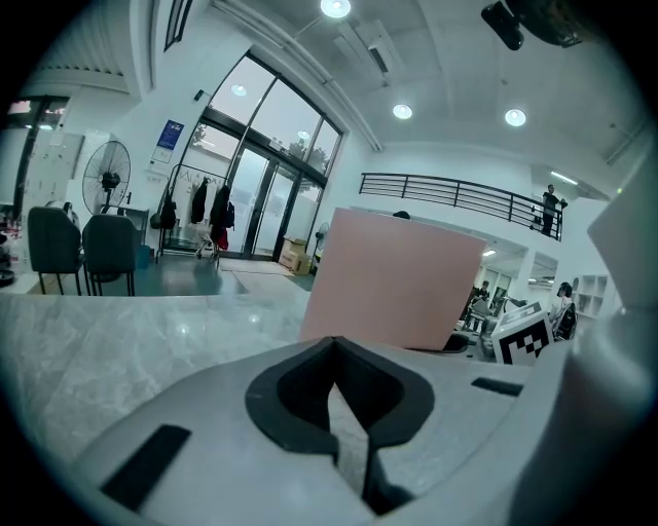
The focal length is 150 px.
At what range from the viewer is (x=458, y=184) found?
3366mm

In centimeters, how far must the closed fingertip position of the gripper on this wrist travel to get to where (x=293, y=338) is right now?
31.0

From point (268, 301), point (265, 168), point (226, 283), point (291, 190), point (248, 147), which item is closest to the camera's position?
point (268, 301)

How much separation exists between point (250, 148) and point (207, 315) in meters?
3.605

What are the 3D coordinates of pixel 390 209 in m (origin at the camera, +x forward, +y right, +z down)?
(4.468, 1.830, -1.578)

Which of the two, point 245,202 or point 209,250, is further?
point 245,202

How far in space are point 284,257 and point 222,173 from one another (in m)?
2.303

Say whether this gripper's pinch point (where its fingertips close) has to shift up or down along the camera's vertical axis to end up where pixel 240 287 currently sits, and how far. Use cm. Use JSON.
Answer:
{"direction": "down", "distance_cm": 33.8}

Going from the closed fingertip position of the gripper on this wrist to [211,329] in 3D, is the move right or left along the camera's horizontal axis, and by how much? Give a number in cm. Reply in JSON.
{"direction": "left", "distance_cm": 27.1}

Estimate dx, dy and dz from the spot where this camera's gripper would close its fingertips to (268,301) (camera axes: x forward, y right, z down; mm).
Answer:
(385, -216, 86)

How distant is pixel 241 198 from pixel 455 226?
204.59 inches

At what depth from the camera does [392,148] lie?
14.999 ft

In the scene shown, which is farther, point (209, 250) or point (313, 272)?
point (313, 272)

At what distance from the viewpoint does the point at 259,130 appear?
2.547 m

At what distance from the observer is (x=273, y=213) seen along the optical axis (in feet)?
11.640

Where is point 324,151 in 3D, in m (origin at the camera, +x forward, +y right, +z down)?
(4.044, -0.179, -3.224)

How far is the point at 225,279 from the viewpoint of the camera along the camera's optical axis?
82.56 inches

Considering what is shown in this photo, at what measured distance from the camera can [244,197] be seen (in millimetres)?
2895

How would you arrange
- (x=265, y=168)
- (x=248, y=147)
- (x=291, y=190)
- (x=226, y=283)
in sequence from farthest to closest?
1. (x=291, y=190)
2. (x=265, y=168)
3. (x=248, y=147)
4. (x=226, y=283)

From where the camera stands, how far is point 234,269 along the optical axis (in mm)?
2601

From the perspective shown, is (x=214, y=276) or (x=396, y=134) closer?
(x=214, y=276)

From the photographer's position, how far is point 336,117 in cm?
355.0

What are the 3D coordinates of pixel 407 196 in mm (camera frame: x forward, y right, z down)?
(4198, 2315, -1915)

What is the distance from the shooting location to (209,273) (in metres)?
2.069

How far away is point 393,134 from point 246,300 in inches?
244.84

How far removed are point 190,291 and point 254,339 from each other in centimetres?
189.5

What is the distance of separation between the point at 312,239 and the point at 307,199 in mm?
1172
